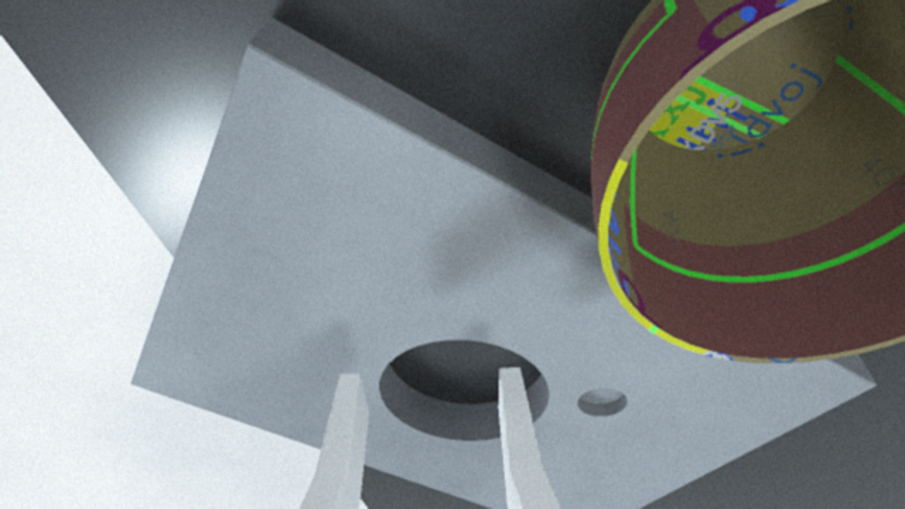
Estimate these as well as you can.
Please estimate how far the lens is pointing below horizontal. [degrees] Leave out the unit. 48
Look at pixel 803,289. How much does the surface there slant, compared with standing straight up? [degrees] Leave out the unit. 5
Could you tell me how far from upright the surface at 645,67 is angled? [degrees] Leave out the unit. 4
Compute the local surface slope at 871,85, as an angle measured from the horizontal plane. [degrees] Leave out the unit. 70
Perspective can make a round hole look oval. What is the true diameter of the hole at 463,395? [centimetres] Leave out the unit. 5
